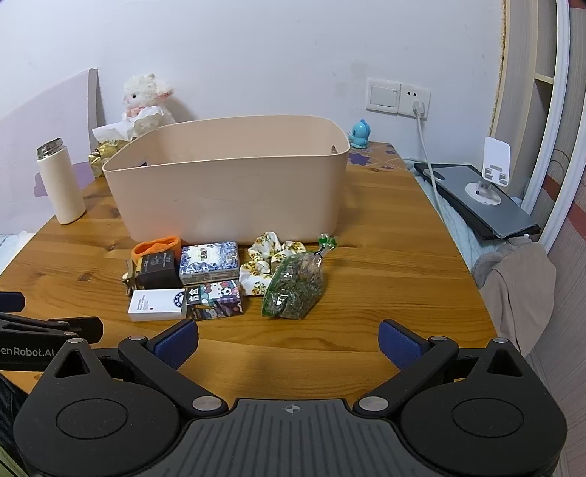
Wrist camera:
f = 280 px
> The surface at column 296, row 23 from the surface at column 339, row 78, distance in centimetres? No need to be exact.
19 centimetres.
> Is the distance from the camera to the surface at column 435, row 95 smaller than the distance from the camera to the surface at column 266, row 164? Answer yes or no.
No.
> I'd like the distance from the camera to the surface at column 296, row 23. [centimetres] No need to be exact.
54 centimetres.
